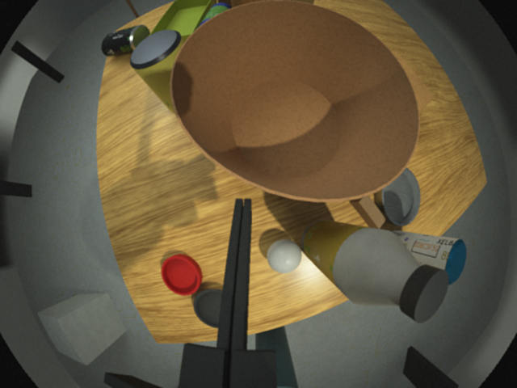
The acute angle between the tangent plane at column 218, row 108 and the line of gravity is 19°.
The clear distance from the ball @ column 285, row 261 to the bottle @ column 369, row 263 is 0.6 cm.
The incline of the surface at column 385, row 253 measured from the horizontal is 65°.
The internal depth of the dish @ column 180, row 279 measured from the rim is 1.1 cm.
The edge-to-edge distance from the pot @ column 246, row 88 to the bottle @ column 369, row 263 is 2.6 cm.
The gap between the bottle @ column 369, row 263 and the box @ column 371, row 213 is 3.8 cm.
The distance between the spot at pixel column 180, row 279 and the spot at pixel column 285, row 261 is 15.5 cm.
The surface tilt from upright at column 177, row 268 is 90°.
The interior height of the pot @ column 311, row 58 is 12.8 cm.
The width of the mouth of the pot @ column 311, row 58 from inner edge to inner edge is 22.9 cm.
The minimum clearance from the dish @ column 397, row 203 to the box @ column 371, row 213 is 0.9 cm.
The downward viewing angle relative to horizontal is 86°.
